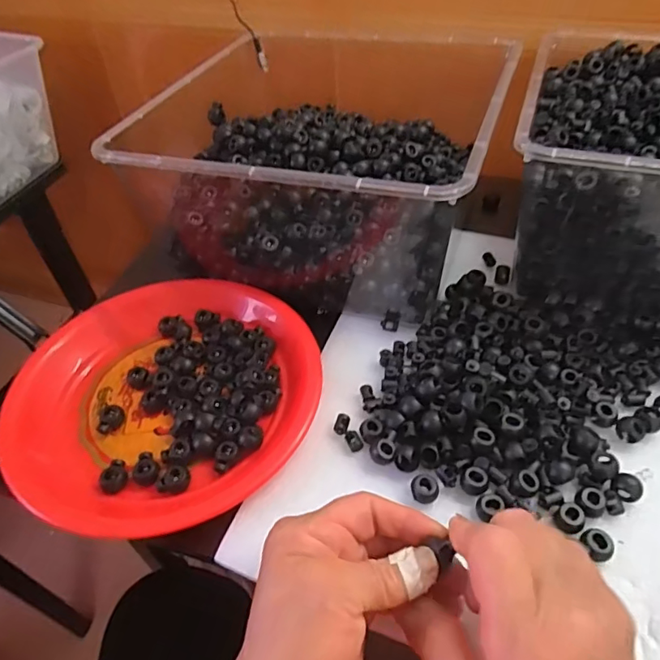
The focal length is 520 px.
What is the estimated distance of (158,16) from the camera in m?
0.870

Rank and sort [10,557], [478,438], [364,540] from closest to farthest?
[364,540]
[478,438]
[10,557]

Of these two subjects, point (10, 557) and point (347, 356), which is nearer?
point (347, 356)

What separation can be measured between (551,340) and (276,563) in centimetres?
26.9

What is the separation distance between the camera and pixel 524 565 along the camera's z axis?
214 mm

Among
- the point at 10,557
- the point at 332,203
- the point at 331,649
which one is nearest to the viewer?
the point at 331,649

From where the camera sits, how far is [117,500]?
352 mm

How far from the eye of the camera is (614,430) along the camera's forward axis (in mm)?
353

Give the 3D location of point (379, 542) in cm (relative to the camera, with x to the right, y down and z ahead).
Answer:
(2.7, 11.5, 27.9)

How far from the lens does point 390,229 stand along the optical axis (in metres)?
0.438

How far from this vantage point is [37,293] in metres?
1.463

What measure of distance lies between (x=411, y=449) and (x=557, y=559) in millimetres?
124

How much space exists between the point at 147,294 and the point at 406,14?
2.222 ft

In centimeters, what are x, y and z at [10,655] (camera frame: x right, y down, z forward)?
(-62.5, 63.7, 101.6)

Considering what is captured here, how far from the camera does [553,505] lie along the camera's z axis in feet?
1.040

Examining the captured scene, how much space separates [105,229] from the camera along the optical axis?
1282 mm

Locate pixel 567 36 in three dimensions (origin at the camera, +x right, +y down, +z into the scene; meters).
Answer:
(0.238, -0.293, 0.519)

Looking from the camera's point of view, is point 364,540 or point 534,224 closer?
point 364,540

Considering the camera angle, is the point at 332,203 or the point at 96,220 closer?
the point at 332,203

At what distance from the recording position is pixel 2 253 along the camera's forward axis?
1343 mm

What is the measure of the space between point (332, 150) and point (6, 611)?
3.708ft

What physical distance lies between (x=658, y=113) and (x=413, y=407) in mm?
366

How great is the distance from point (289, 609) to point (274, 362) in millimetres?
224
